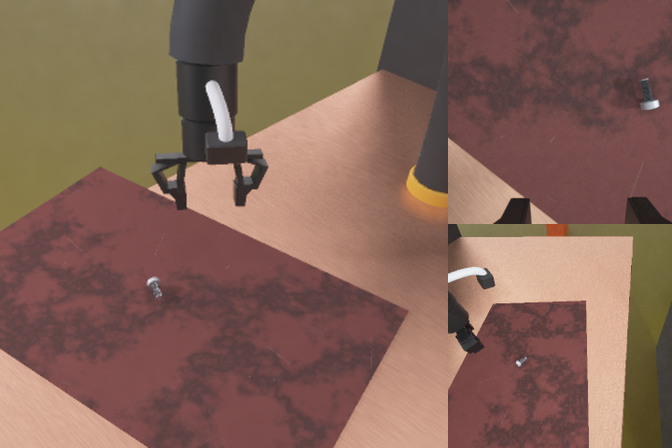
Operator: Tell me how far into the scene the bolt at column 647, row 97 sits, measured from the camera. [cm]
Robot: 17 cm
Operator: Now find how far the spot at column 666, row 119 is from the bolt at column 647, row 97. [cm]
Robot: 3 cm
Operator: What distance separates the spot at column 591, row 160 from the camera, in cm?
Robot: 19 cm
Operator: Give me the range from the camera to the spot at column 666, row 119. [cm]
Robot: 18 cm
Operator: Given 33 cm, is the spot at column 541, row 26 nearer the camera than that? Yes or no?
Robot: yes
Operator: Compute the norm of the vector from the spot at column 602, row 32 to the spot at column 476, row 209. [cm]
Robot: 23 cm
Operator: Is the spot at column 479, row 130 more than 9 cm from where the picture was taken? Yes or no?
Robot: yes
